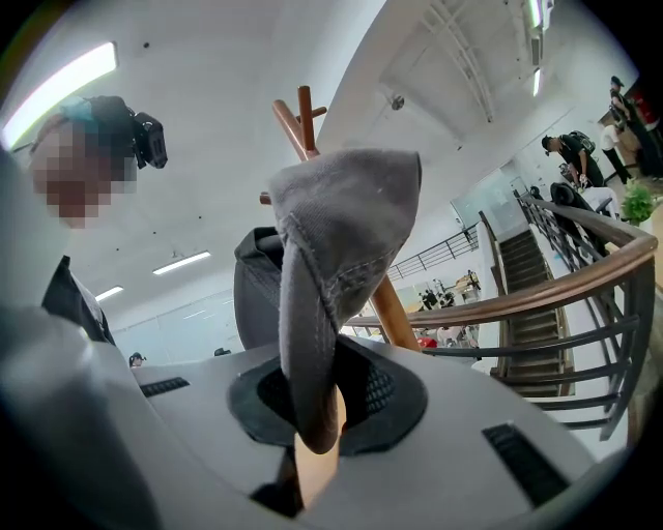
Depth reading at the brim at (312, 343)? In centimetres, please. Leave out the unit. 7.2
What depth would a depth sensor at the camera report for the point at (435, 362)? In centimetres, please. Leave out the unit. 6.1
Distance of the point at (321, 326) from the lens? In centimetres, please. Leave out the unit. 7.6
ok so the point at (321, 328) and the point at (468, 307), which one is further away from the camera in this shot point at (468, 307)
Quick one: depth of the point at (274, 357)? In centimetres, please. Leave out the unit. 7.3
